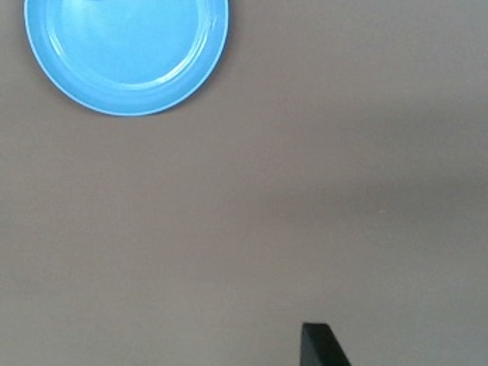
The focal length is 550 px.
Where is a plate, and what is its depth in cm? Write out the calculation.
Location: (149, 49)
Edge pixels: (26, 19), (228, 9)
Size in the image = √((228 - 26)² + (19 - 9)²) = 202 px
True size ≈ 20.0 cm
Depth = focal length × true size / size in the image = 550 × 20.0 / 202 = 54.5 cm
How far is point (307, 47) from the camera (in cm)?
55.8
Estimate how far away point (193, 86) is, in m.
0.552
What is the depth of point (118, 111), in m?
0.560
